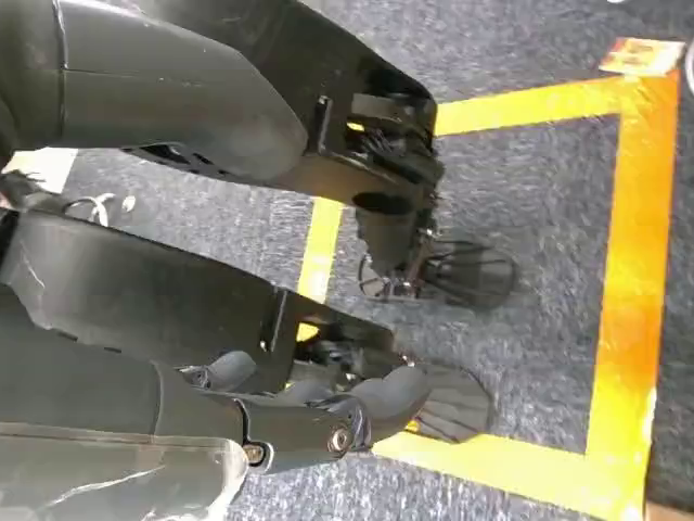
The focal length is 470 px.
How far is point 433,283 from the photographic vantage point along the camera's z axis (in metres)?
0.931

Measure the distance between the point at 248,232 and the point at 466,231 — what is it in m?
0.525

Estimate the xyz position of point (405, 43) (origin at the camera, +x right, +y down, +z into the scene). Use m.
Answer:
(0.135, -0.515, 1.133)

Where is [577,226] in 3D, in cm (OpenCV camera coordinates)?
(40.7, -6.1, 87.2)

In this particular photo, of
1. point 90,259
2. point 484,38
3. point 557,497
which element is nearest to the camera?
point 90,259

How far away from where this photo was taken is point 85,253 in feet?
0.760

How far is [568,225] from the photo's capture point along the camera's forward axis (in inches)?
34.56

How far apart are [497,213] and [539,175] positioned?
0.340 ft

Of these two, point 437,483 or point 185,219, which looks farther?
point 185,219

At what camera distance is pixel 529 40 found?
1.011 m

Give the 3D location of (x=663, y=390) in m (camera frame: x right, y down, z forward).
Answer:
(0.480, 0.198, 0.756)

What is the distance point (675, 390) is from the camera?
750 mm

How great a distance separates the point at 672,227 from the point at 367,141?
0.694 m

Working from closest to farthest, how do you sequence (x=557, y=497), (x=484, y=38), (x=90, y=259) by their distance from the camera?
(x=90, y=259)
(x=557, y=497)
(x=484, y=38)

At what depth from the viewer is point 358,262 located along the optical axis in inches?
40.11

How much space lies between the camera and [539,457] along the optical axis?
0.791m

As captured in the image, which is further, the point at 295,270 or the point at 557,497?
the point at 295,270

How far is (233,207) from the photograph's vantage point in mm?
1200

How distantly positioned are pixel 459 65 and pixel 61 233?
3.307 feet

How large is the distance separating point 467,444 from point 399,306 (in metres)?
0.278

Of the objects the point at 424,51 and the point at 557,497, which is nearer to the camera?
the point at 557,497

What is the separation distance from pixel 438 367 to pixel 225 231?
24.94 inches

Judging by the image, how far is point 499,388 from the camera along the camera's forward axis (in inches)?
33.16
